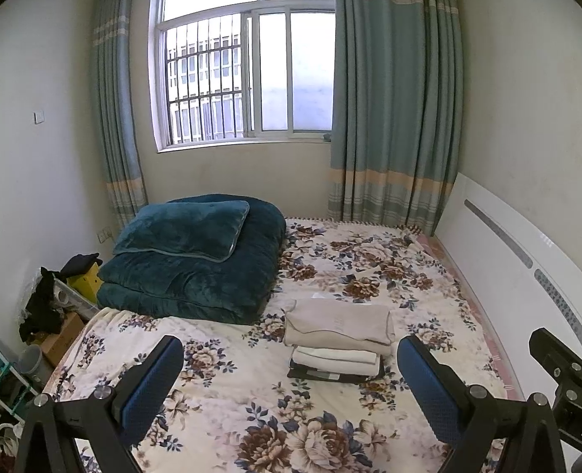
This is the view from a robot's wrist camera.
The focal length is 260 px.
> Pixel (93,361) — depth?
Somewhere near 70.4 centimetres.
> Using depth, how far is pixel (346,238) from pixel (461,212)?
It's about 75.5 centimetres.
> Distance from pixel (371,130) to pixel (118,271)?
Roughly 161.5 centimetres in a straight line.
